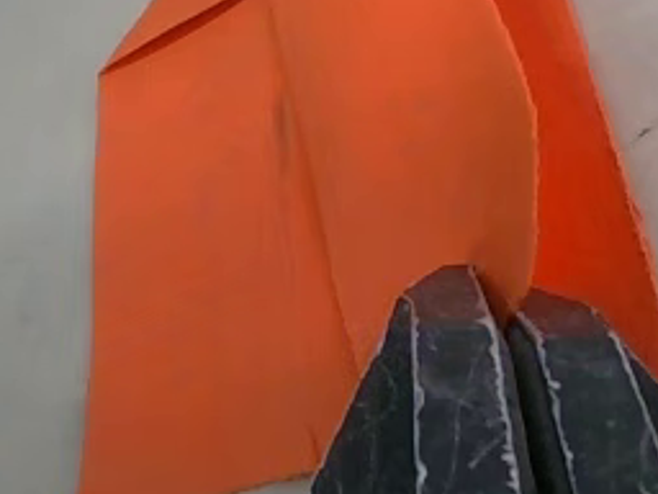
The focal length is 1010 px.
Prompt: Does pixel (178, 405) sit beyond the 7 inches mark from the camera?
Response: no

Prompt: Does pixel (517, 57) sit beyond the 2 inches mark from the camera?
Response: yes

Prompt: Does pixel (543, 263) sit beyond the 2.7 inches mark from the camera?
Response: yes

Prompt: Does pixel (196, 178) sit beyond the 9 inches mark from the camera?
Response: no

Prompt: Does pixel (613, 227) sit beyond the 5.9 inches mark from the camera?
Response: no

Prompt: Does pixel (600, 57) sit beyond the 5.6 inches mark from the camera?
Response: no

